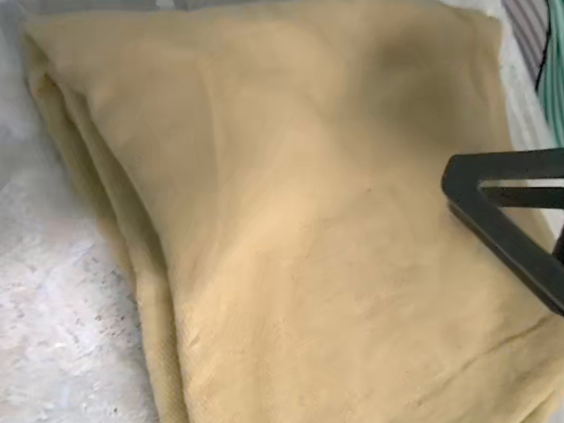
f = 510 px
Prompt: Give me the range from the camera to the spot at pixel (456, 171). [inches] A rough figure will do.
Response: It's 8 inches away.

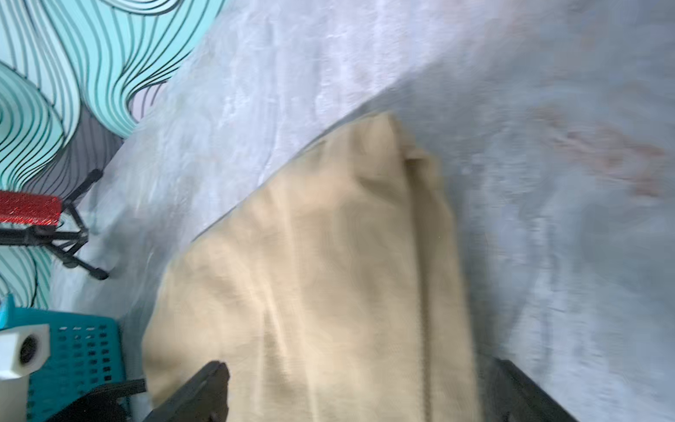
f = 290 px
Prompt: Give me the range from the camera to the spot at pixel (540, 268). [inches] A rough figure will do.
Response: It's 5 inches away.

